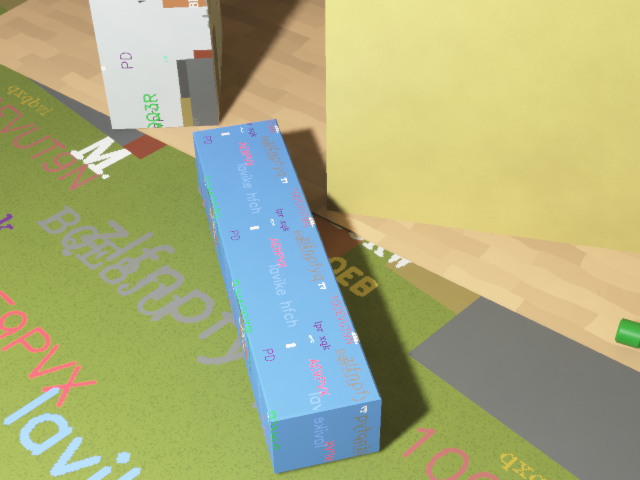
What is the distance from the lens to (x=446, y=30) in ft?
1.465

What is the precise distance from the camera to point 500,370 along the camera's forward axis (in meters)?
0.453

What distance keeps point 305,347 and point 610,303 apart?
0.510ft

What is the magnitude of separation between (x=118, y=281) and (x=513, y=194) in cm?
19.5

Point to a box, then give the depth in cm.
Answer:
[285,301], 43.5 cm

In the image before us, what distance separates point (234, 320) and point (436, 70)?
0.145 m

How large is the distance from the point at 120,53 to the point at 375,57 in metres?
0.158

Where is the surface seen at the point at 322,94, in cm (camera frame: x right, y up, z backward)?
(0.1, 8.6, -60.8)

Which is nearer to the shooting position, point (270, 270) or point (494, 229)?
point (270, 270)

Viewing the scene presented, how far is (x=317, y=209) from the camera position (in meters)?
0.532

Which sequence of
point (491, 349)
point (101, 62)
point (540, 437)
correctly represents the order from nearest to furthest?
point (540, 437) → point (491, 349) → point (101, 62)

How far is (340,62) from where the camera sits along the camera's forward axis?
0.469 metres

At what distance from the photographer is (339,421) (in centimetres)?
40.0

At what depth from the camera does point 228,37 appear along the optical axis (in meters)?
0.656

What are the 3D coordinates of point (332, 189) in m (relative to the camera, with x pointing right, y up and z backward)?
(0.006, 0.025, -0.521)

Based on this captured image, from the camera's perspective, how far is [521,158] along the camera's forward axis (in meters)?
0.483

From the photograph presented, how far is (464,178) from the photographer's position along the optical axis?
0.498m

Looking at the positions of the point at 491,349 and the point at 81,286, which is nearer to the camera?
the point at 491,349
